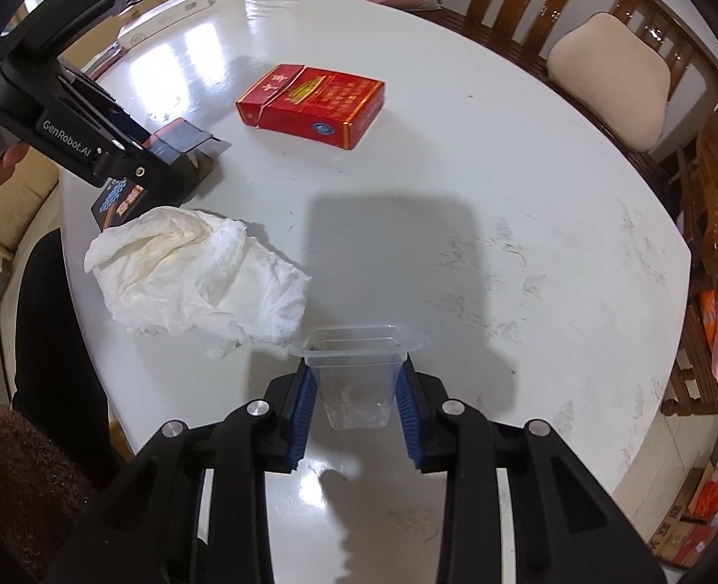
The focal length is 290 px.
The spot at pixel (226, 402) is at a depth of 12.1 cm.
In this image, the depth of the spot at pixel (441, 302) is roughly 13.6 cm.
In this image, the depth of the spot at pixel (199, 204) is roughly 15.0 cm.
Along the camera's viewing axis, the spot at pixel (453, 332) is 13.2 cm out.
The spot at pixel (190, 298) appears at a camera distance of 11.2 cm.
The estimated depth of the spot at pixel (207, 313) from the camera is 11.6 cm.
